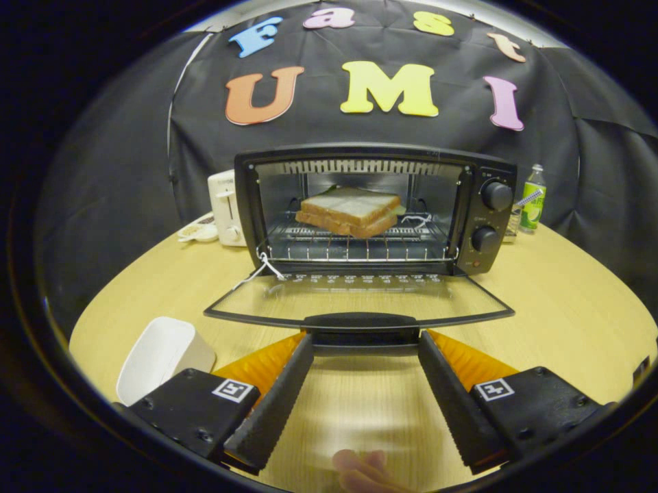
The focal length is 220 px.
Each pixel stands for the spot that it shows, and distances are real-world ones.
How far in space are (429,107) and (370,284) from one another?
0.725 m

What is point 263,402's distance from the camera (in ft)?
0.222

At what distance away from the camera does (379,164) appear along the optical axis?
207 mm

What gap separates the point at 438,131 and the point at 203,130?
34.23 inches

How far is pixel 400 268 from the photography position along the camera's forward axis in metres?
0.270

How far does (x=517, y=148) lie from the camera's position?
527mm

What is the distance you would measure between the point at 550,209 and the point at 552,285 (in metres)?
0.702

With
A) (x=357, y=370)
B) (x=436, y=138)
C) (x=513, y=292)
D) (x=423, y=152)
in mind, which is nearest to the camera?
(x=357, y=370)

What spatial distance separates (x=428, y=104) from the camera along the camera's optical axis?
1.845 feet

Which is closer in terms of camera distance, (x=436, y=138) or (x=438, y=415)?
(x=438, y=415)

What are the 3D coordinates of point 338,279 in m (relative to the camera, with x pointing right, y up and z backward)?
(0.012, -0.048, -0.284)

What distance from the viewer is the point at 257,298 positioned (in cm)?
25.1

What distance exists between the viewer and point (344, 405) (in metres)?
0.124

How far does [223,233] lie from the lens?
1.280ft

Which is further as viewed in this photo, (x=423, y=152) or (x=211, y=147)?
(x=211, y=147)

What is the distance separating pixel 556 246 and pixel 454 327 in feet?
1.453

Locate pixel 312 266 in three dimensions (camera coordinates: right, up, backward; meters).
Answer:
(-0.020, -0.027, -0.275)

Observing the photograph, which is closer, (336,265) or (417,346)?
(417,346)

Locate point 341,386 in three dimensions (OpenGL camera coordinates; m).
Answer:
(0.005, -0.124, -0.142)

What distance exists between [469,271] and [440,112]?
67.2 cm

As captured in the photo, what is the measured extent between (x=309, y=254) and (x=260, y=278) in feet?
0.258

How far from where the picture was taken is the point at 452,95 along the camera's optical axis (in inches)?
20.68

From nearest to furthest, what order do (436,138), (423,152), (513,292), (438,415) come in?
1. (438,415)
2. (423,152)
3. (513,292)
4. (436,138)
